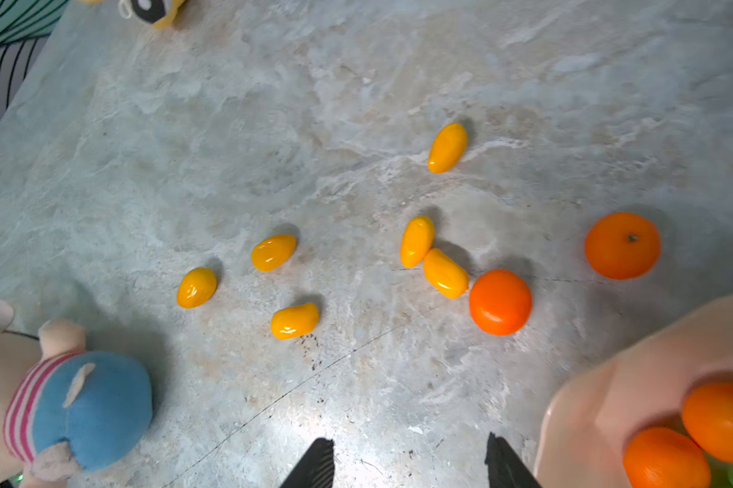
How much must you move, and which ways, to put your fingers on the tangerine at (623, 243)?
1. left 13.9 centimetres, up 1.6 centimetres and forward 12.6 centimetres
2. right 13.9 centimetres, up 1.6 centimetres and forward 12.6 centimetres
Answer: 2
